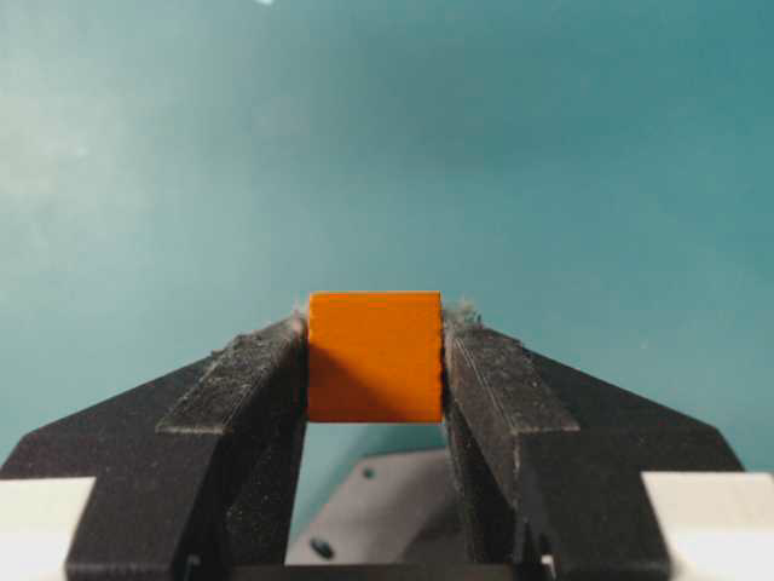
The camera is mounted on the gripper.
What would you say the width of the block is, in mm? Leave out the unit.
24
